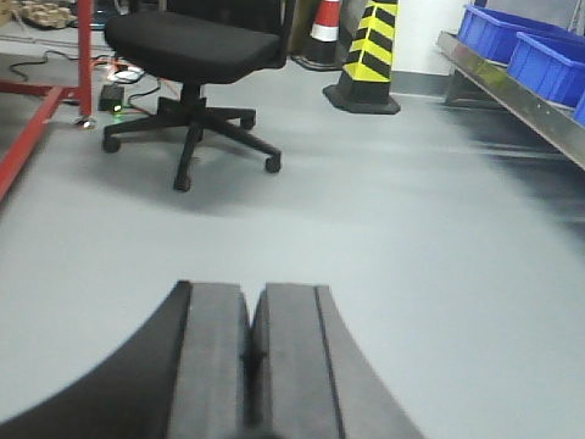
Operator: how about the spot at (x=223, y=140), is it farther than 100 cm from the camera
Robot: yes
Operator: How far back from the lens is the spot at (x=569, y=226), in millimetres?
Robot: about 2111 mm
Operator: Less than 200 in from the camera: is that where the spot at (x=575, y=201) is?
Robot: yes
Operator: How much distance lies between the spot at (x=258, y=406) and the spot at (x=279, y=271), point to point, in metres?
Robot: about 1.543 m
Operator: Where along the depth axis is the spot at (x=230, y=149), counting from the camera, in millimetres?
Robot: about 2212 mm
